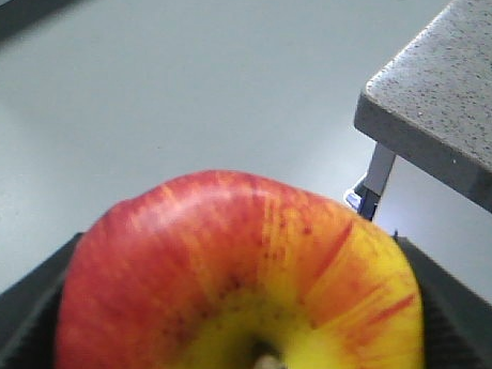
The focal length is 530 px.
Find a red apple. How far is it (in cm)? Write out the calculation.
Pixel: (227, 291)
Opposite edges: (63, 292), (418, 292)
Size in pixels = 418 - 63 = 355 px
Real size ≈ 5.8 cm
Distance = focal length × real size / size in pixels = 530 × 5.8 / 355 = 8.7 cm
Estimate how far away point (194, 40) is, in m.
1.694
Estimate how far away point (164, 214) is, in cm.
8.7
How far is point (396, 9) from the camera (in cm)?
178.5
